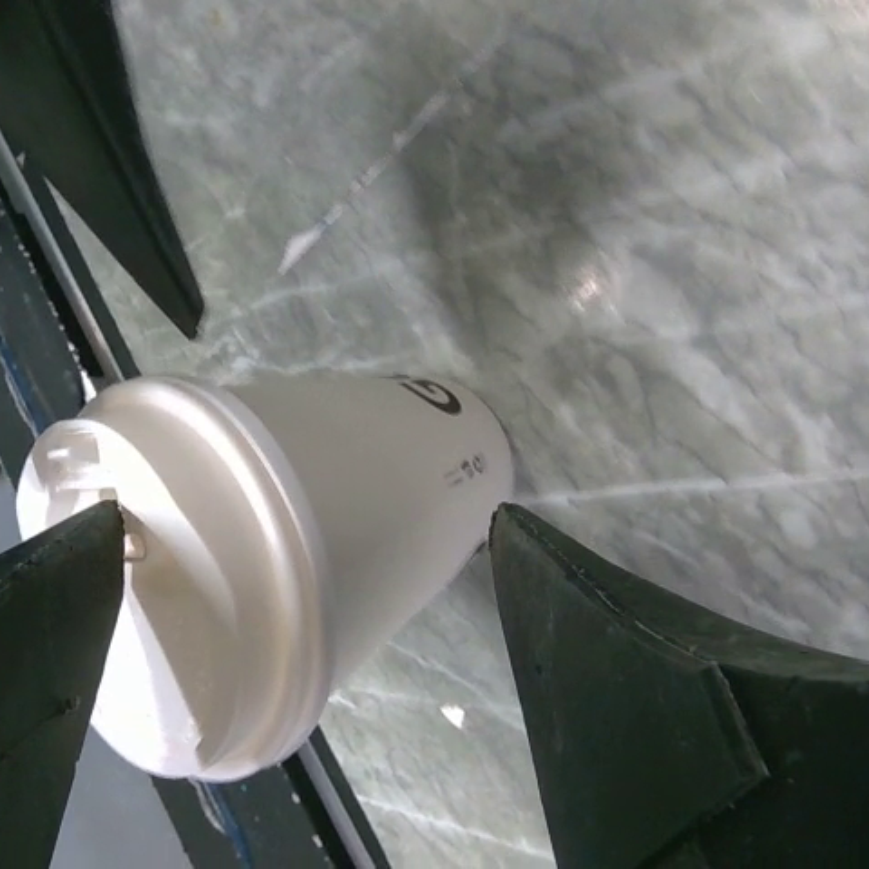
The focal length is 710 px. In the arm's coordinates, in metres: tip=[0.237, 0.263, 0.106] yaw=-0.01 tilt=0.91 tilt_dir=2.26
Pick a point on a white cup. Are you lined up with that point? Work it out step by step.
White cup: at (303, 511)
Spot straight below the gripper: (308, 518)
Gap right in the image ≈ 0.011 m
Gap up in the image ≈ 0.007 m
Image right, in the arm's axes = (cos(yaw), sin(yaw)) = (cos(-0.01), sin(-0.01)) = (1.000, -0.010)
Image up, in the arm's axes = (-sin(yaw), cos(yaw)) = (0.010, 1.000)
Move = gap right · image right + gap up · image up = 0.011 · (1.000, -0.010) + 0.007 · (0.010, 1.000) = (0.011, 0.007) m
New position = tip + move = (0.237, 0.263) + (0.011, 0.007) = (0.248, 0.270) m
Length of the move = √(0.011² + 0.007²) = 0.013 m
Lined up (within 0.02 m)? 0.013 < 0.02, so yes
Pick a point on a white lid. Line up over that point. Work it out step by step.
White lid: at (214, 688)
Spot straight below the gripper: (308, 518)
Gap right in the image ≈ 0.004 m
Gap up in the image ≈ -0.024 m
Image right, in the arm's axes = (cos(yaw), sin(yaw)) = (cos(-0.01), sin(-0.01)) = (1.000, -0.010)
Image up, in the arm's axes = (-sin(yaw), cos(yaw)) = (0.010, 1.000)
Move = gap right · image right + gap up · image up = 0.004 · (1.000, -0.010) + (-0.024) · (0.010, 1.000) = (0.004, -0.024) m
New position = tip + move = (0.237, 0.263) + (0.004, -0.024) = (0.241, 0.239) m
Length of the move = √(0.004² + (-0.024)²) = 0.024 m
Lined up before moving (within 0.02 m)? 0.024 ≥ 0.02, so no
